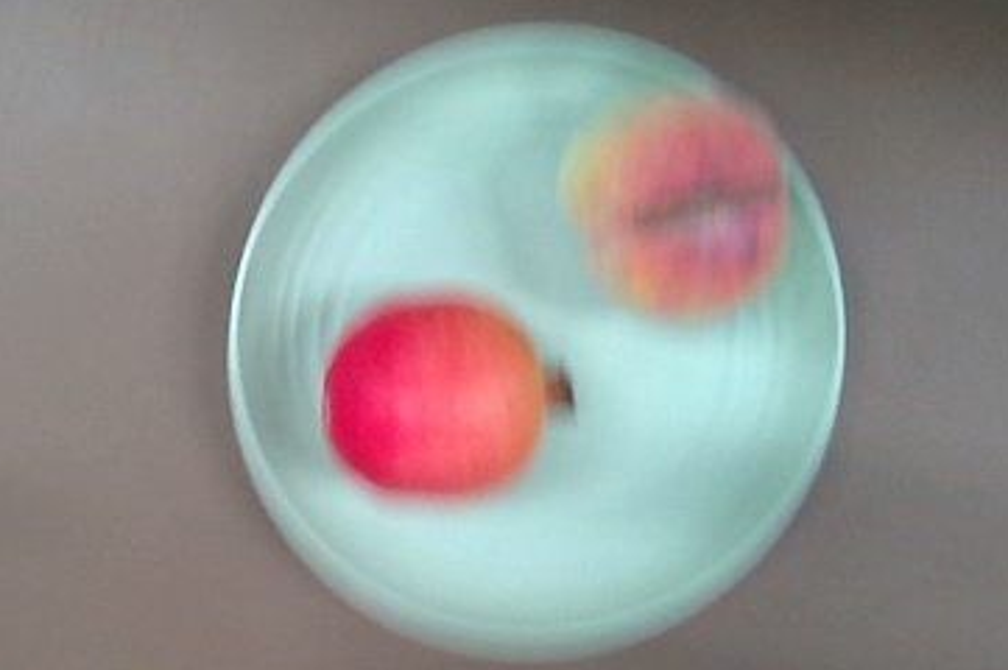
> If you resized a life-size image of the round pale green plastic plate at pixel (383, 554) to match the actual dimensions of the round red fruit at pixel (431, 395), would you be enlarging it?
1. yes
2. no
2. no
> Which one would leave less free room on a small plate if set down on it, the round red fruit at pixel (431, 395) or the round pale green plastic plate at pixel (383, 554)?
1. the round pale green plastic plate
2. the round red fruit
1. the round pale green plastic plate
